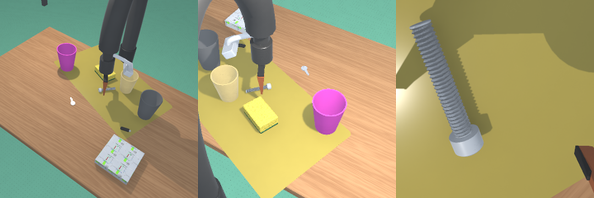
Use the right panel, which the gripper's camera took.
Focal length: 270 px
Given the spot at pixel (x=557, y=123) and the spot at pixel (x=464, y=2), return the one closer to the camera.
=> the spot at pixel (x=464, y=2)
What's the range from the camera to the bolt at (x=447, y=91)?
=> 145 mm
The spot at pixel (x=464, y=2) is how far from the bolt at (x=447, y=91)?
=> 47 mm
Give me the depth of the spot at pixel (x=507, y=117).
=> 169 mm
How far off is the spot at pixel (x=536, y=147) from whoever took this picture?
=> 179 mm
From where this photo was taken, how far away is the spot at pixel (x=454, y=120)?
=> 151 mm
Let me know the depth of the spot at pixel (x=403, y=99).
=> 160 mm
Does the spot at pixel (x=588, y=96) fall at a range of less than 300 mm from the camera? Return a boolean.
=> true
